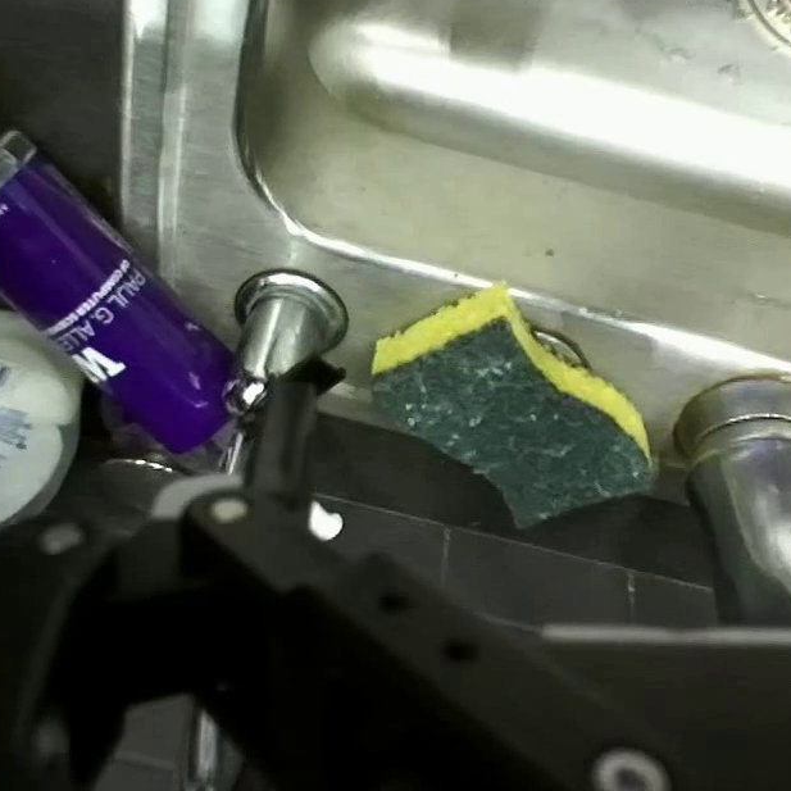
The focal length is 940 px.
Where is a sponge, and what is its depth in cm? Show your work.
Pixel: (527, 417)
Opposite edges: (416, 323), (605, 498)
Span in pixels = sqrt((605 - 416)^2 + (498 - 323)^2) = 258 px
Actual span: about 11.1 cm
Depth = focal length * actual span / span in pixels = 940 * 11.1 / 258 = 40.4 cm
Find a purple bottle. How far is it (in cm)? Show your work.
Pixel: (8, 212)
Opposite edges: (51, 337), (134, 255)
Span in pixels = sqrt((134 - 51)^2 + (337 - 255)^2) = 117 px
Actual span: about 4.2 cm
Depth = focal length * actual span / span in pixels = 940 * 4.2 / 117 = 33.7 cm
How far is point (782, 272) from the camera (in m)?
0.431
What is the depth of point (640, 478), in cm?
38.9
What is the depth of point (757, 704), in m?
0.087
